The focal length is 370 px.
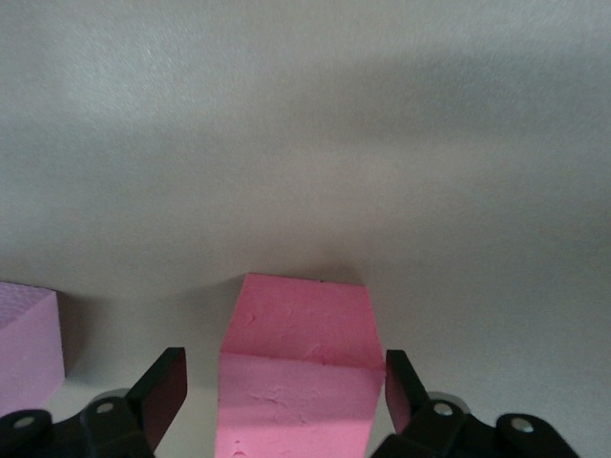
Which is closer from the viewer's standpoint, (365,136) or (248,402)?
(248,402)

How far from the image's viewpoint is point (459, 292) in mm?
184

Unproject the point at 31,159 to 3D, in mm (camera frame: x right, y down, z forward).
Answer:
(-126, -33, 167)

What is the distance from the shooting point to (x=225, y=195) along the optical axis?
0.170m

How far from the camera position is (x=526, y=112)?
0.496 ft

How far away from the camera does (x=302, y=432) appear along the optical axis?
14.1 centimetres

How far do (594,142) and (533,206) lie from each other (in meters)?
0.034

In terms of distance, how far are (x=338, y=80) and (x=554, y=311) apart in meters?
0.156

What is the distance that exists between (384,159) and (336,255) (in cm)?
5.0

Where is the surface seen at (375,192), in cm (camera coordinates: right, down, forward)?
(3.0, -1.8, 16.7)

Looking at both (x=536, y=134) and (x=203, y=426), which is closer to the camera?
(x=536, y=134)

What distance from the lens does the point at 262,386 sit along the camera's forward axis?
0.134 meters

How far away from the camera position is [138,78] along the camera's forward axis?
0.152 m

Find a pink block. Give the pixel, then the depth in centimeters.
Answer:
(297, 382), 13.2 centimeters

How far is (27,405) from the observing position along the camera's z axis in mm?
186

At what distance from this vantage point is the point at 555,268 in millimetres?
177

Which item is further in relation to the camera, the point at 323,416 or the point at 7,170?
the point at 7,170

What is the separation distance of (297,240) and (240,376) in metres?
0.068
